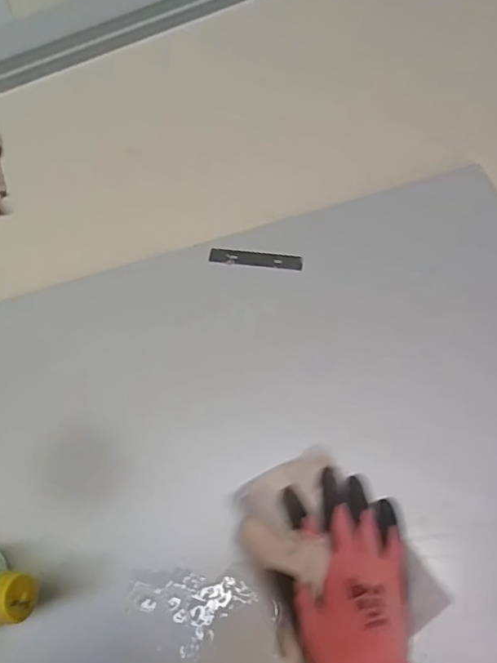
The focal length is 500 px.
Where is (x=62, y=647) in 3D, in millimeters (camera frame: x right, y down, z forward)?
(-155, 265, 379)

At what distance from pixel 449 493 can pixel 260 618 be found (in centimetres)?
33.3

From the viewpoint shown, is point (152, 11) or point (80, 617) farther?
point (152, 11)

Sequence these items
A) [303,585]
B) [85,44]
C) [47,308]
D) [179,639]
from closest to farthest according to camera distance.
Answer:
[303,585], [179,639], [47,308], [85,44]

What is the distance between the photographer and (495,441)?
59.6 centimetres

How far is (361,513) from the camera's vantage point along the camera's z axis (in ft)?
1.307

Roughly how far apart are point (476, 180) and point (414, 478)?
0.356 m

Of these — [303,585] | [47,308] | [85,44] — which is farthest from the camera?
[85,44]

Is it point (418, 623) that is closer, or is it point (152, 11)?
point (418, 623)

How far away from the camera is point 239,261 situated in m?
0.564

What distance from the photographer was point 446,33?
2.387 feet

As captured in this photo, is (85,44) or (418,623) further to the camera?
(85,44)

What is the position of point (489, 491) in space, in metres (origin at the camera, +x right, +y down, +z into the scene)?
(0.279, 0.190, 0.590)

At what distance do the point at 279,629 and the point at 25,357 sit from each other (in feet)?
1.350

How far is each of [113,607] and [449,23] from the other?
80.8cm

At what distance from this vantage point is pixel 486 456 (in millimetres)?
599

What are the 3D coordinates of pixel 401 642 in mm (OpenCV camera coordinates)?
(111, 227, 346)

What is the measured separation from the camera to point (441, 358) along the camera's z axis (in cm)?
63.3

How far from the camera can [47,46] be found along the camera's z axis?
2.425 ft

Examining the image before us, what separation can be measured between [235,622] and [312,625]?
0.272 ft

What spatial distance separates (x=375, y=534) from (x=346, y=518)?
26 mm

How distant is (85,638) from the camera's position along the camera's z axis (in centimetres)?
38.3

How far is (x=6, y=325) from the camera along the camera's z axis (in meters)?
0.571
